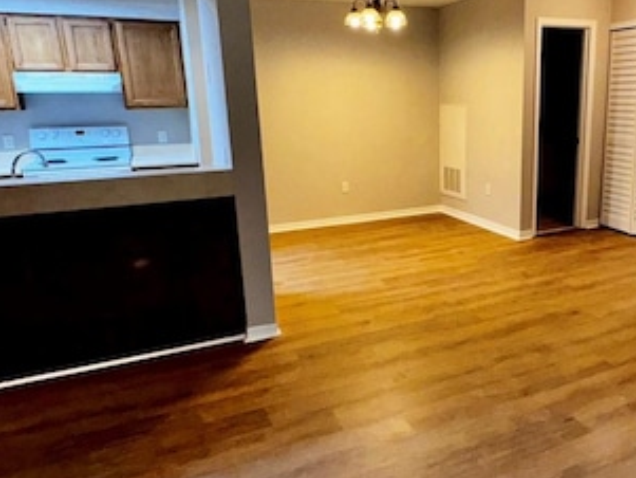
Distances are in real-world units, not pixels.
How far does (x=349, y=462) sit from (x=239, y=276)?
1505 millimetres

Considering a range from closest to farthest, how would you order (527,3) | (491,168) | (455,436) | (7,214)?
(455,436) → (7,214) → (527,3) → (491,168)

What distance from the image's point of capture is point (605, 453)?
2043 millimetres

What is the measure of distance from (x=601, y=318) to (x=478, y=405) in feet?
4.43

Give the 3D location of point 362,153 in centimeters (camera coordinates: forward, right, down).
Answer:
(627, 60, -100)

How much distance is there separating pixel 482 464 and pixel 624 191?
13.6 ft

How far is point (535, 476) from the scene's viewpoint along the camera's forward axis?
199 centimetres

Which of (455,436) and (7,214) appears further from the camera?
(7,214)

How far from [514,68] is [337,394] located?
12.2ft

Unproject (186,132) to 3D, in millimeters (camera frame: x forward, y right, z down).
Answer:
(5930, -1243, -1110)

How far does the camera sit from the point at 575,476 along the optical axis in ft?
6.40

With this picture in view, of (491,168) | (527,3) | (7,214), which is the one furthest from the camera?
(491,168)

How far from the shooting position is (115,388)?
3122 millimetres

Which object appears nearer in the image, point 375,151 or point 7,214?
point 7,214

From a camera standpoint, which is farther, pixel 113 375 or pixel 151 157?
pixel 151 157

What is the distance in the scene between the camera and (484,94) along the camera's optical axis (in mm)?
5452

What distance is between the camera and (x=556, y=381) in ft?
8.54

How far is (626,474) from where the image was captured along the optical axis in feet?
6.28

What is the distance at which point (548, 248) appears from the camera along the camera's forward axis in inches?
190

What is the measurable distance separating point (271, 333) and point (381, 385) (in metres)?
0.97

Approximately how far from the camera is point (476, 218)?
19.4 feet

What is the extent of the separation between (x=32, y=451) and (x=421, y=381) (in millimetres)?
1757

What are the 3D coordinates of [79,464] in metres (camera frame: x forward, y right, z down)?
(2.51, -0.94, 0.93)
